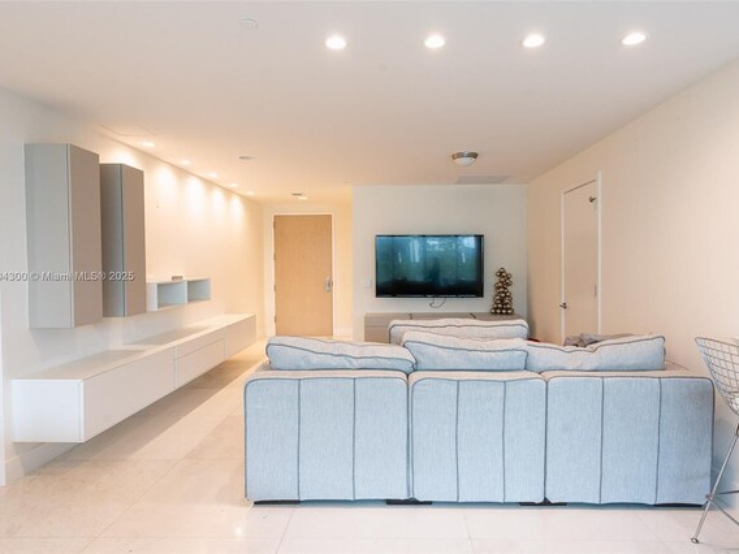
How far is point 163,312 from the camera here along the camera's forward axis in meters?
4.44

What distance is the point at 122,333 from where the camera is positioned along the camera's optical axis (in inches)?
149

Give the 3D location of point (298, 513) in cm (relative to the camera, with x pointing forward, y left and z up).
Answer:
(231, 36, -120)

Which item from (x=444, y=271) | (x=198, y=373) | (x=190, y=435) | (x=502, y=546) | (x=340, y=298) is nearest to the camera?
(x=502, y=546)

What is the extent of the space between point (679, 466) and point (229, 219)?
5.60 metres

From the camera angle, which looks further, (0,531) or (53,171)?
(53,171)

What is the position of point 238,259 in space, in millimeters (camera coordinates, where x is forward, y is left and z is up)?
(6525, 1858, 251)

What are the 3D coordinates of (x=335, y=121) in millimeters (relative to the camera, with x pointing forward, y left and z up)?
(3248, 243, 1111)

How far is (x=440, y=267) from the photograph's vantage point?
5.72 m

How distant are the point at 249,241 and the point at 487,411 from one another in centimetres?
550

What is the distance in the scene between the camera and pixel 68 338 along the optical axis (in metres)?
3.19

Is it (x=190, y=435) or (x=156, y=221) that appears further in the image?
(x=156, y=221)

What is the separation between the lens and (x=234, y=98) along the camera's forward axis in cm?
282

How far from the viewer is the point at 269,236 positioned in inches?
306

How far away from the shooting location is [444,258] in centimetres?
572

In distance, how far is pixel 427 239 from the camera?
18.7 feet

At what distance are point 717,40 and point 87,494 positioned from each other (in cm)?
398

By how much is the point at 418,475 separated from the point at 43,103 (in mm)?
3229

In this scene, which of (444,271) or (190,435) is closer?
(190,435)

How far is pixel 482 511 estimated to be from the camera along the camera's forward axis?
90.0 inches

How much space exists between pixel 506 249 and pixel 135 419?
178 inches

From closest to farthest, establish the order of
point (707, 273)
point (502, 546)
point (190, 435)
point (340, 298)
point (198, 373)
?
point (502, 546)
point (707, 273)
point (190, 435)
point (198, 373)
point (340, 298)

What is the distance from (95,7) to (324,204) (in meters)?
5.79
